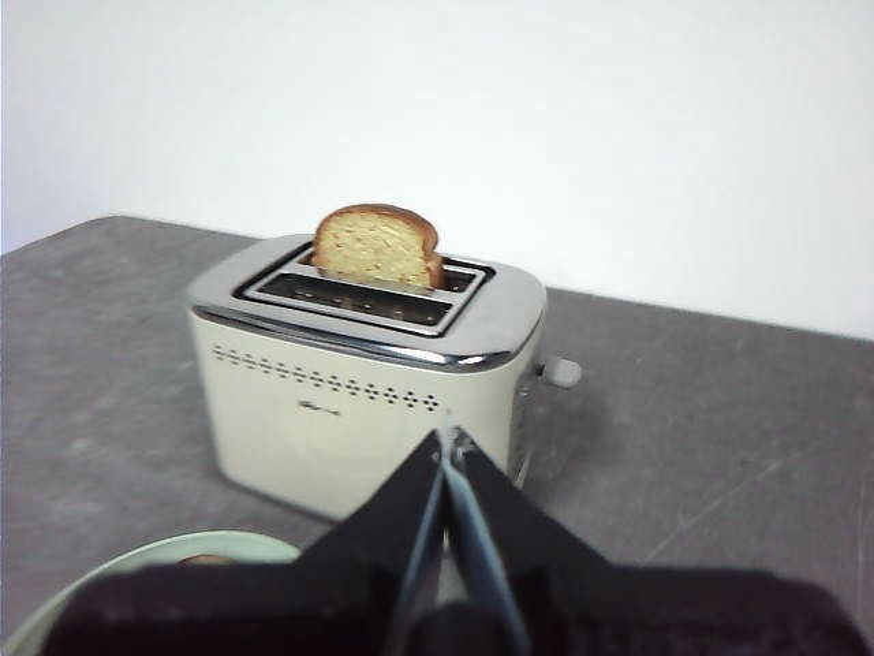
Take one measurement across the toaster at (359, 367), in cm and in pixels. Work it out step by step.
True span: about 24.7 cm
Edge pixels: (207, 398), (541, 330)
Span in pixels = sqrt((541 - 207)^2 + (398 - 330)^2) = 341 px
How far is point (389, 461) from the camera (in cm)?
41.3
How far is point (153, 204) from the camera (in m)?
1.01
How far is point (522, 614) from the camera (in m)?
0.07
